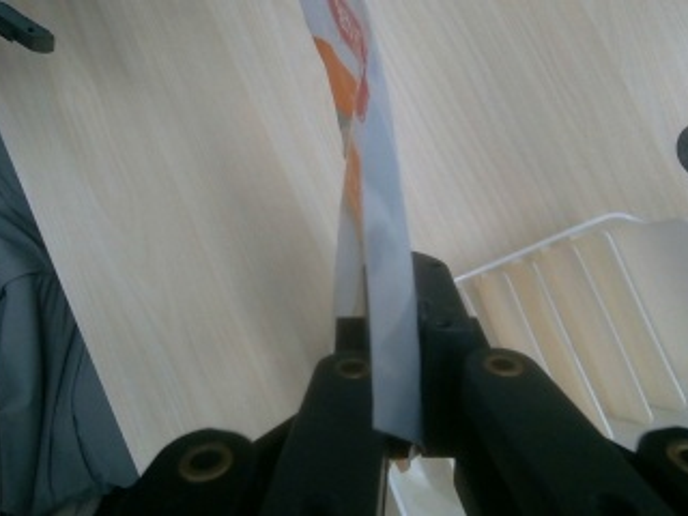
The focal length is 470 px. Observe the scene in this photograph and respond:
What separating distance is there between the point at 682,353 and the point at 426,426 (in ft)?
1.090

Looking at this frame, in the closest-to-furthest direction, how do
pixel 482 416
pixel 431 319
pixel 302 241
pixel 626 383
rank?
pixel 482 416, pixel 431 319, pixel 626 383, pixel 302 241

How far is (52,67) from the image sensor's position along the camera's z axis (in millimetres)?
379

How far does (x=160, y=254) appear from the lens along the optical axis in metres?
0.363

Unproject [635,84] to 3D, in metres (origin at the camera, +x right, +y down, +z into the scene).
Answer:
(0.246, -0.146, 0.385)

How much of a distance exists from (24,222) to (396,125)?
1.125 ft

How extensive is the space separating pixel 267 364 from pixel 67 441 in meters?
0.210

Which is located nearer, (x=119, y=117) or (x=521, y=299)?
(x=521, y=299)

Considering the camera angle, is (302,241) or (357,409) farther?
(302,241)

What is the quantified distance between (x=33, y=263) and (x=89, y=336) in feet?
0.336

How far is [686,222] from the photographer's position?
0.282 metres

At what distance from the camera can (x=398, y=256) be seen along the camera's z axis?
86mm

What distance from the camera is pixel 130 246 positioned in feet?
1.193

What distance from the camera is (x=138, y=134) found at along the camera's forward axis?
37.4 centimetres

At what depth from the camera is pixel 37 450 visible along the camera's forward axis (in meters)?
0.411

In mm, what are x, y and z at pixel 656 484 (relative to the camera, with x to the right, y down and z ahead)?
(36, 26, 52)

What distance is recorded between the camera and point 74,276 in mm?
361

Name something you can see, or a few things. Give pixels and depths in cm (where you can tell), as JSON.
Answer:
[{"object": "tray", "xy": [656, 312], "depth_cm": 32.5}, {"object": "thin pouch", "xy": [373, 203]}]
